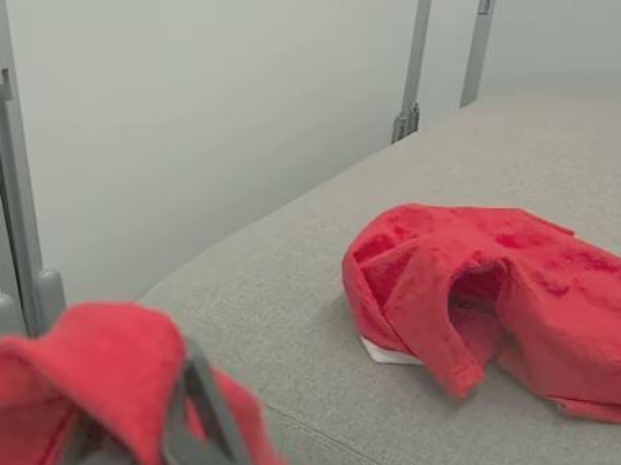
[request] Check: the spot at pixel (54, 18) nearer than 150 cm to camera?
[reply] yes
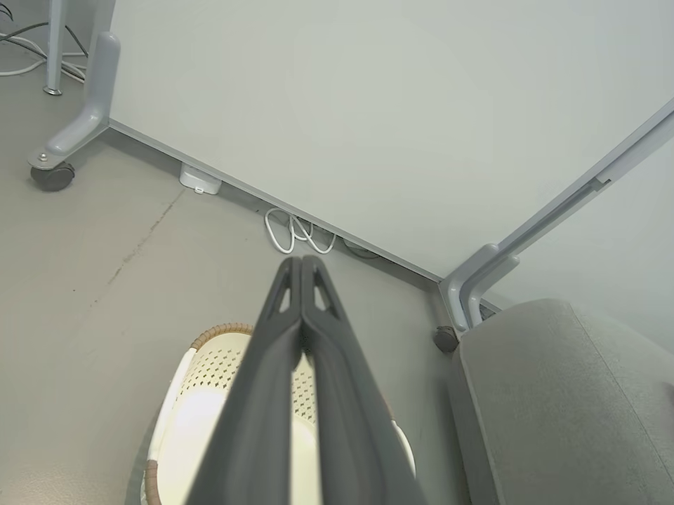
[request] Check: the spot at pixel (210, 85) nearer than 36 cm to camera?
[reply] no
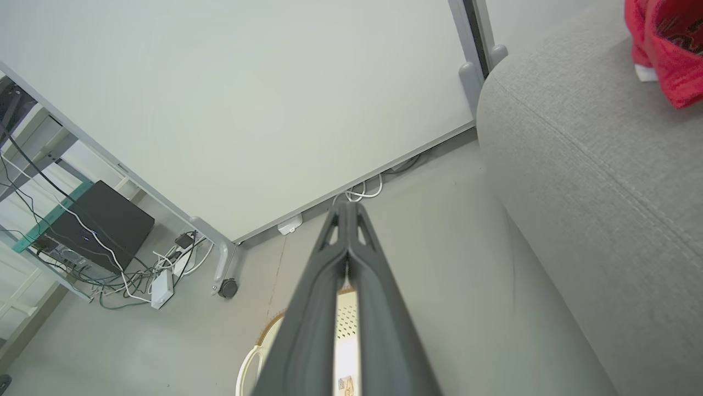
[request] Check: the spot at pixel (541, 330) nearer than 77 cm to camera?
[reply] yes
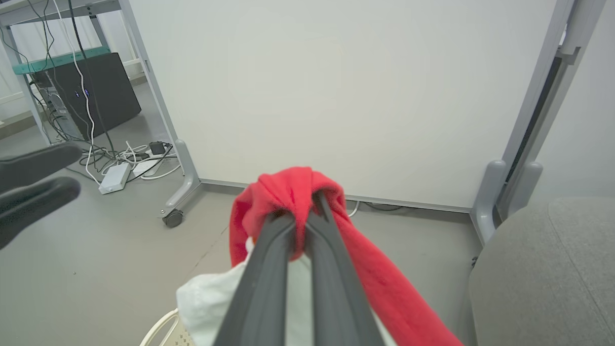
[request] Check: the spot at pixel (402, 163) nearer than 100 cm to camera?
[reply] yes
